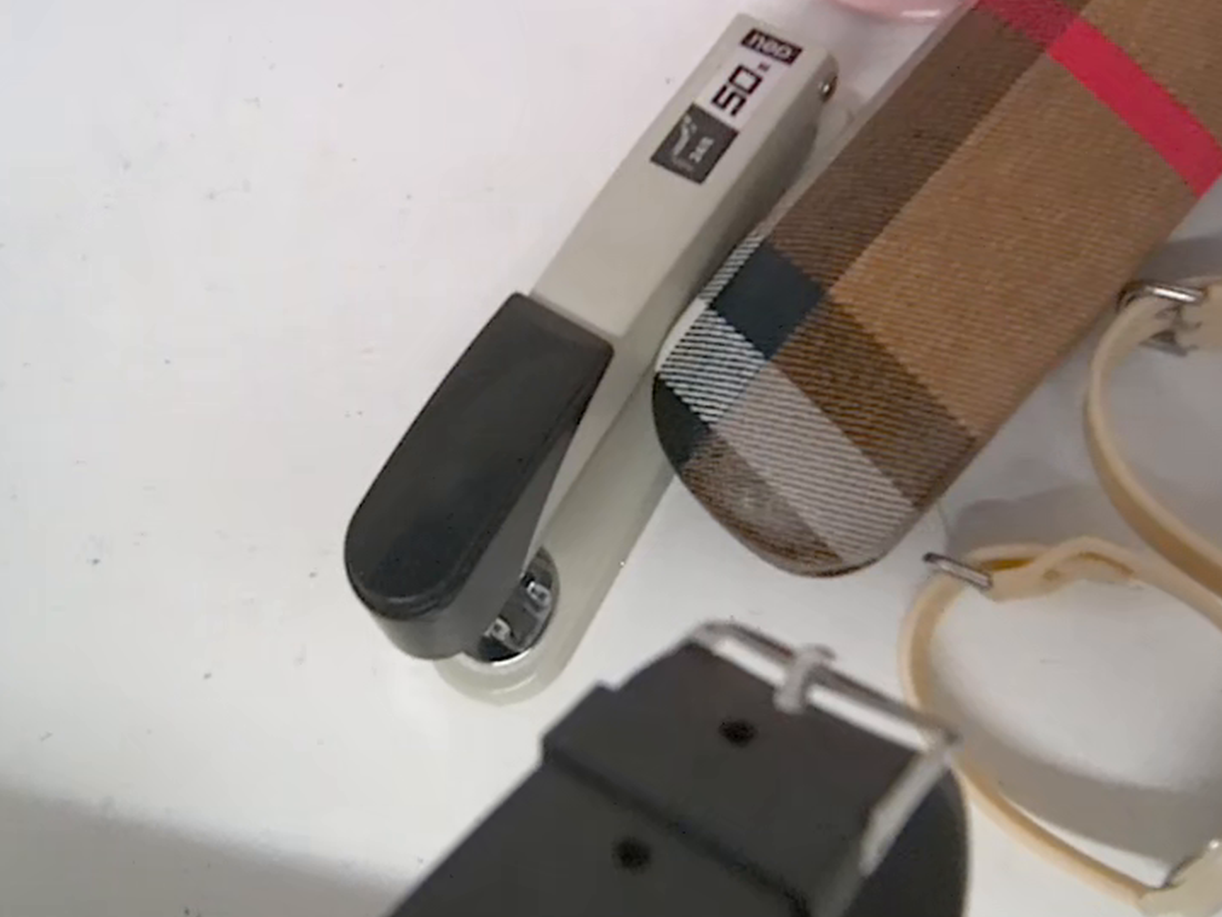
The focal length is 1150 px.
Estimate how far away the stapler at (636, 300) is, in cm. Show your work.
True span ~ 14.3 cm
Edges: (417, 655), (797, 41)
Apparent span = sqrt((797 - 417)**2 + (655 - 41)**2) = 722 px
Distance from the camera = focal length * true span / apparent span = 1150 * 14.3 / 722 = 22.8 cm
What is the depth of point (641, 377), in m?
0.237
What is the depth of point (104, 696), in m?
0.293
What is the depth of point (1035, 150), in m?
0.219
